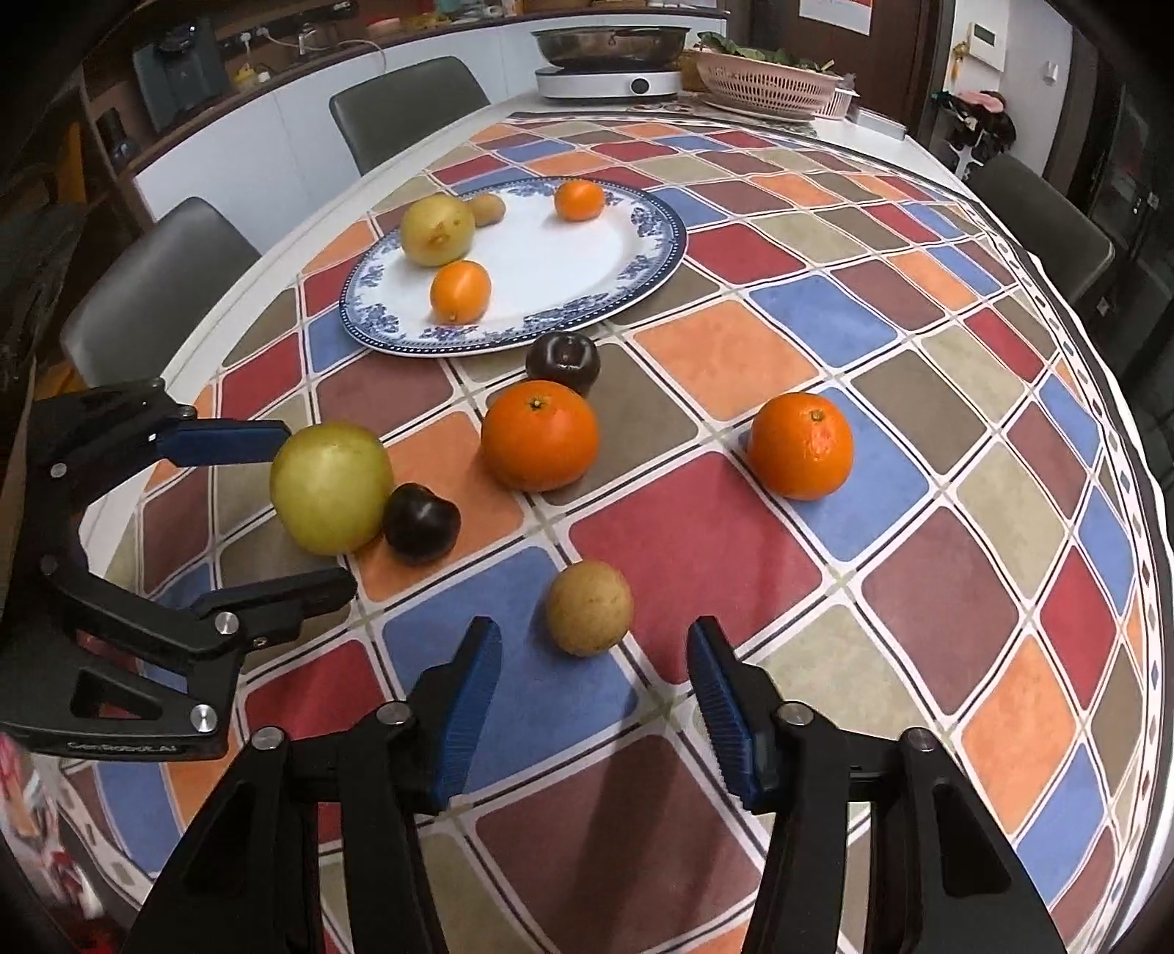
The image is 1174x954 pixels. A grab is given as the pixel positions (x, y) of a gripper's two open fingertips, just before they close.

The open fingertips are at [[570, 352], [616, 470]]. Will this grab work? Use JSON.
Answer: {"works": false, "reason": "slips"}

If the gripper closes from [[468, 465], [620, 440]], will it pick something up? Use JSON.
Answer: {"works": true}

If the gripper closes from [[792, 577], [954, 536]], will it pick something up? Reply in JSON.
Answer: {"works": false, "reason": "misses"}

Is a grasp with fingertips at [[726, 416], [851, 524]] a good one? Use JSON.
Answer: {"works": true}

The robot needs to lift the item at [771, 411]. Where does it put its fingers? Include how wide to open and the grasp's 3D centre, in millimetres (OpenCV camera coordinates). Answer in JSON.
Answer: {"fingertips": [[723, 423], [861, 506]], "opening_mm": 62, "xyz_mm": [74, -16, 158]}

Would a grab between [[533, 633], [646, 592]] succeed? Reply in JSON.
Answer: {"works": true}

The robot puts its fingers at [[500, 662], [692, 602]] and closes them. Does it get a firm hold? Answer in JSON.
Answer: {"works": true}

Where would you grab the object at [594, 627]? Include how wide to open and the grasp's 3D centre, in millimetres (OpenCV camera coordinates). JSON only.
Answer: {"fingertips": [[517, 635], [665, 595]], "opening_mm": 48, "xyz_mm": [-1, 35, 138]}

